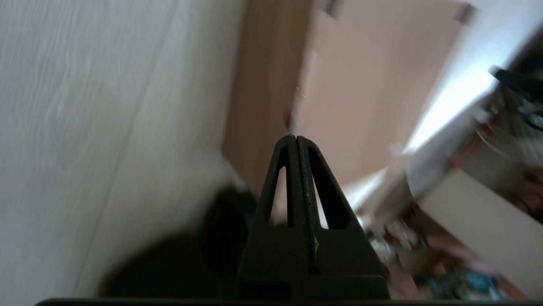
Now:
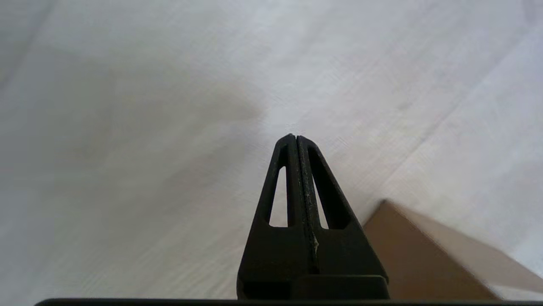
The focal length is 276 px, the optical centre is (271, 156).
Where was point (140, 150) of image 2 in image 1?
out of view
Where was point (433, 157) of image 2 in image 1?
out of view
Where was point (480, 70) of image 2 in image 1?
out of view
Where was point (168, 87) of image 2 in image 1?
out of view
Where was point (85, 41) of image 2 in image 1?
out of view
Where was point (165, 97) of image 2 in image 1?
out of view
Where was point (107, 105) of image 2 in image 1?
out of view
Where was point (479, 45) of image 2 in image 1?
out of view
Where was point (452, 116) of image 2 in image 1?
out of view
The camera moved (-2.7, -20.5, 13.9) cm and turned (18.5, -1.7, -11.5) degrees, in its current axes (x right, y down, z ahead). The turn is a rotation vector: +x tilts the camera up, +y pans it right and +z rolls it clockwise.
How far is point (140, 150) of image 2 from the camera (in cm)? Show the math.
Match in image 1: out of view, so can't triangulate
Estimated depth ≈ 17.6 cm
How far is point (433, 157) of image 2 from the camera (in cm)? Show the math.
Match in image 1: out of view, so can't triangulate
Estimated depth ≈ 22.6 cm
